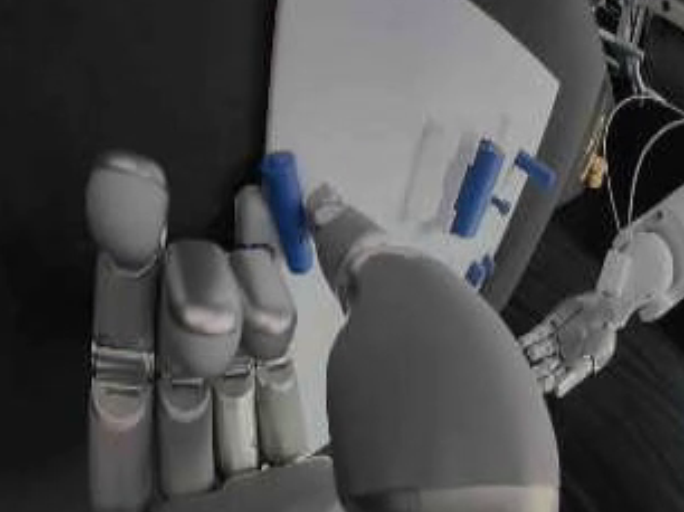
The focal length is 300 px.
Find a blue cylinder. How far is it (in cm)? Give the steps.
Pixel: (282, 193)
Opposite edges: (274, 152), (297, 270)
Apparent span = sqrt((297 - 274)**2 + (270 - 152)**2) = 120 px
Physical span ~ 5.2 cm
Distance from the camera = focal length * physical span / apparent span = 300 * 5.2 / 120 = 13.0 cm
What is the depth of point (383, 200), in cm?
18.2
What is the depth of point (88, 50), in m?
0.071
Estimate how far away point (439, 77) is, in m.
0.154
